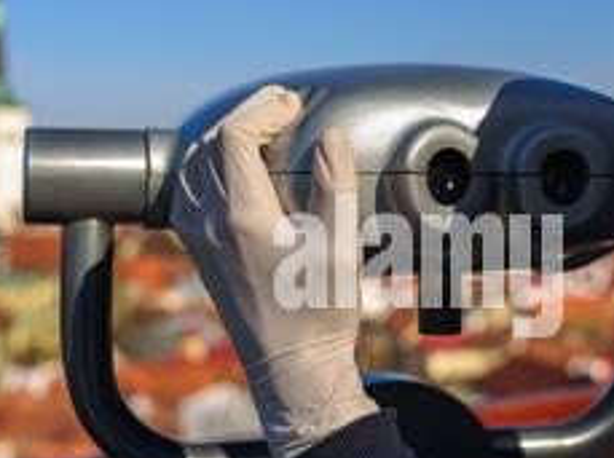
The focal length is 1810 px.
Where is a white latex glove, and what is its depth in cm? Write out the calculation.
Position in the image: (250, 263)
Edge pixels: (237, 108), (312, 445)
Size in pixels = √((312 - 237)² + (445 - 108)²) = 345 px
Real size ≈ 22.7 cm
Distance = focal length · real size / size in pixels = 1810 · 22.7 / 345 = 119.1 cm
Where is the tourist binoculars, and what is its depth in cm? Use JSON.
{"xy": [406, 180], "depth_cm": 122.8}
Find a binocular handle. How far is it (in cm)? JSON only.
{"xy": [256, 453], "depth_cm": 132.2}
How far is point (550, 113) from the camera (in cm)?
127.9
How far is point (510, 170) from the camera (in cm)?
124.8
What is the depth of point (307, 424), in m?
1.178
